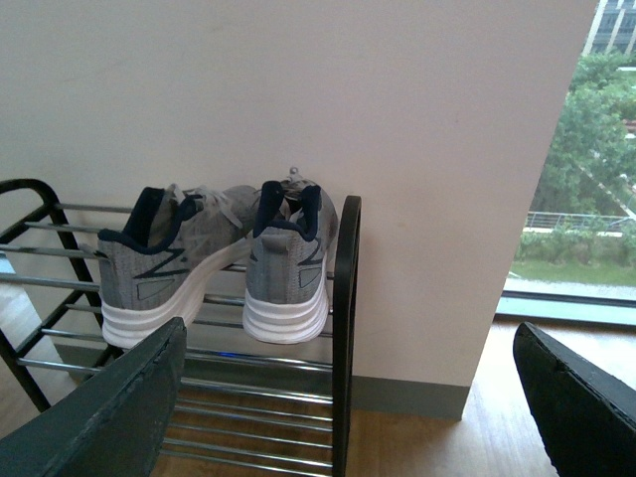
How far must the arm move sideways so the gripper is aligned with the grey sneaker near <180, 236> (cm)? Just about 13.5 cm left.
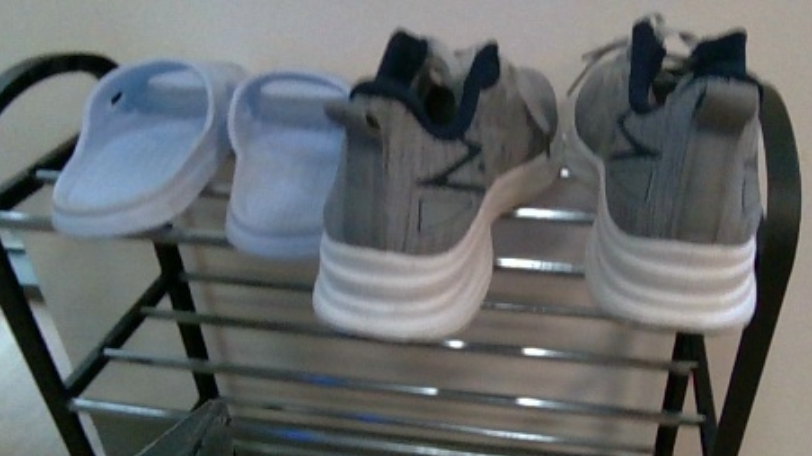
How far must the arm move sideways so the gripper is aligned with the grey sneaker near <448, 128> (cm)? Just about 1.9 cm left.
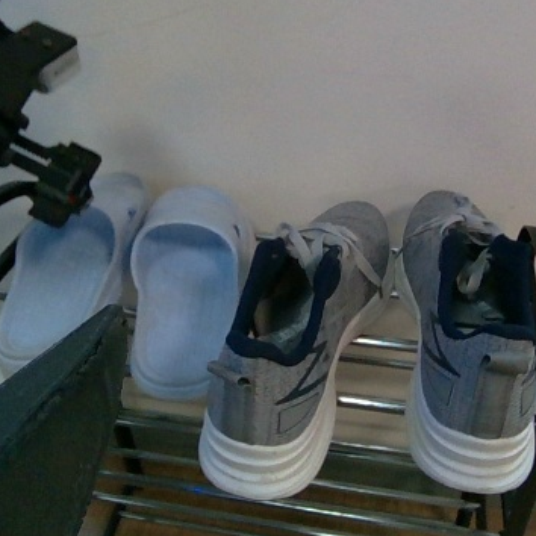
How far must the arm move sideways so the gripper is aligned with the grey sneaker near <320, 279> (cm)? Just about 1.5 cm left.
